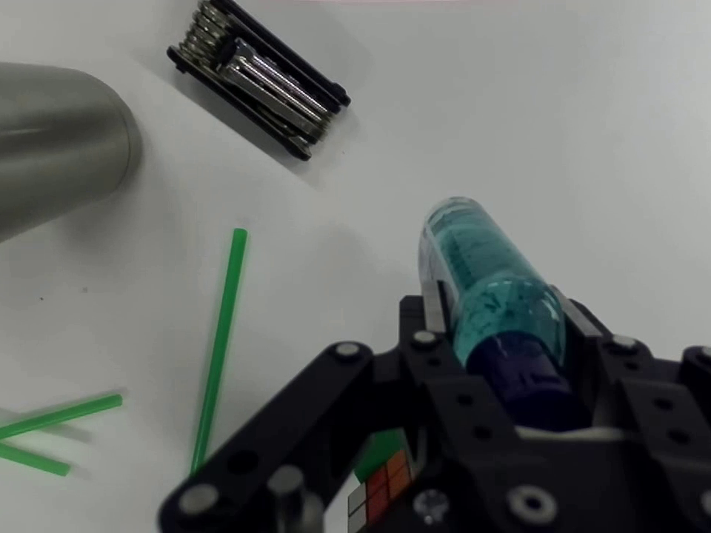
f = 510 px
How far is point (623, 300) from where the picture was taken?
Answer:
around 33.6 centimeters
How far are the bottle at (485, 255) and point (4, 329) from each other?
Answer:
around 32.1 centimeters
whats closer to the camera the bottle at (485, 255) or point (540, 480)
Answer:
point (540, 480)
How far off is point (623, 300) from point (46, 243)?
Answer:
around 37.2 centimeters
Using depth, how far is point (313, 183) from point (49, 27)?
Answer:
around 16.0 centimeters
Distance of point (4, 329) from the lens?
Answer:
around 33.6 centimeters
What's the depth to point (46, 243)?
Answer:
around 31.7 centimeters
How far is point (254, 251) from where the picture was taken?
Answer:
around 32.1 centimeters
